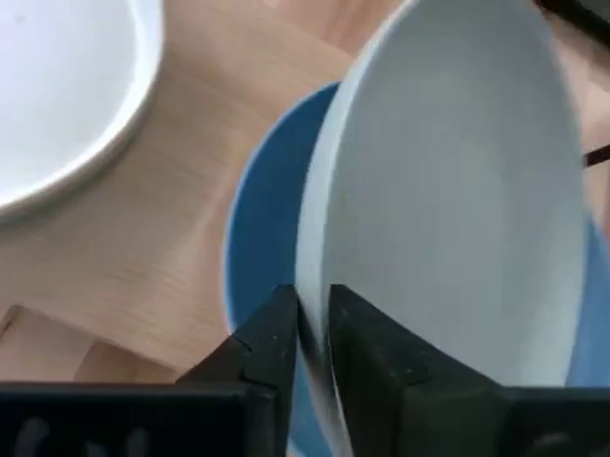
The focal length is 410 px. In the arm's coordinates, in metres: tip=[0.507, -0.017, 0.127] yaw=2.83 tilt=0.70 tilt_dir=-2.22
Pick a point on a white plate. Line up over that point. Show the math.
White plate: at (13, 78)
Where the gripper would land: (252, 327)
Offset right in the image ~ -0.110 m
Offset up in the image ~ 0.101 m
Image right, in the arm's axes = (cos(yaw), sin(yaw)) = (cos(2.83), sin(2.83)) = (-0.952, 0.307)
Image up, in the arm's axes = (-sin(yaw), cos(yaw)) = (-0.307, -0.952)
Move = offset right * image right + offset up * image up = -0.110 * (-0.952, 0.307) + 0.101 * (-0.307, -0.952) = (0.074, -0.130) m
Goal = tip + move = (0.507, -0.017) + (0.074, -0.130) = (0.581, -0.147) m
Distance to move = sqrt(0.074**2 + (-0.130)**2) = 0.150 m
Lined up before moving (within 0.02 m)? 0.150 >= 0.02, so no
